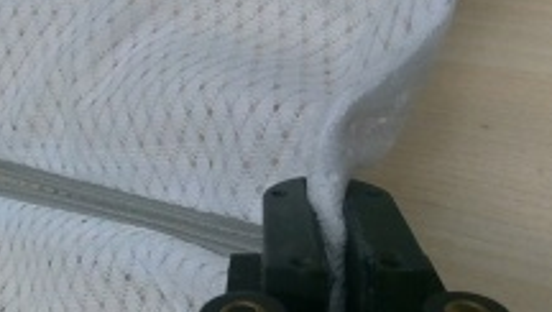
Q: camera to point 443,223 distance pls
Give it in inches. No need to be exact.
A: 5
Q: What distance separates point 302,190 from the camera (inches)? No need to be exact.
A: 4
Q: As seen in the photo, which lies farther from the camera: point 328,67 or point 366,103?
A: point 328,67
